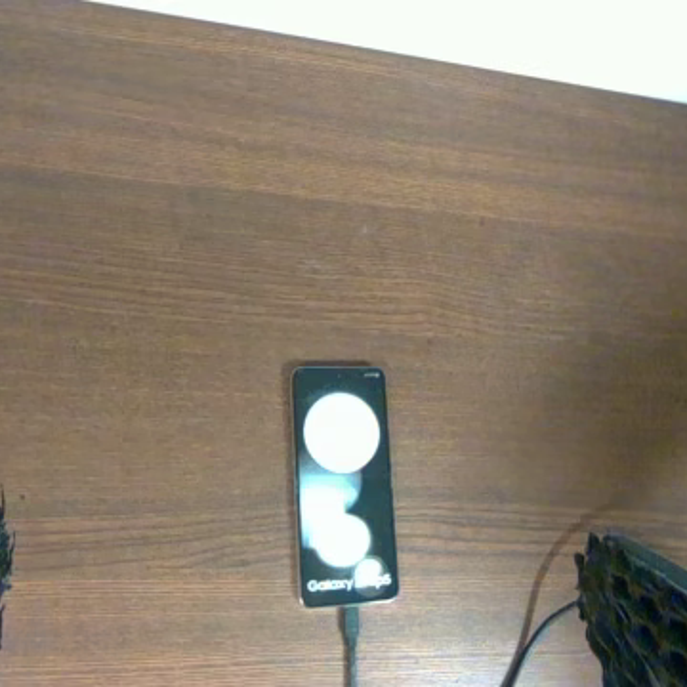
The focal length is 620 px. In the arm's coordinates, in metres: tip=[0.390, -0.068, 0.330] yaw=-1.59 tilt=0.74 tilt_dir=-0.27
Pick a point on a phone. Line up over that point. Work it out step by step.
Phone: pixel (340, 430)
Going straight down, the gripper lands at: (190, 519)
Gap right in the picture ≈ 0.103 m
Gap up in the picture ≈ 0.063 m
Picture right, in the arm's axes = (cos(yaw), sin(yaw)) = (cos(-1.59), sin(-1.59)) = (-0.019, -1.000)
Picture up, in the arm's axes = (-sin(yaw), cos(yaw)) = (1.000, -0.019)
Move = gap right × picture right + gap up × picture up = 0.103 × (-0.019, -1.000) + 0.063 × (1.000, -0.019) = (0.061, -0.104) m
Goal = tip + move = (0.390, -0.068) + (0.061, -0.104) = (0.451, -0.172) m
Length of the move = √(0.061² + (-0.104)²) = 0.121 m
Lined up already (within 0.02 m)? 0.121 ≥ 0.02, so no
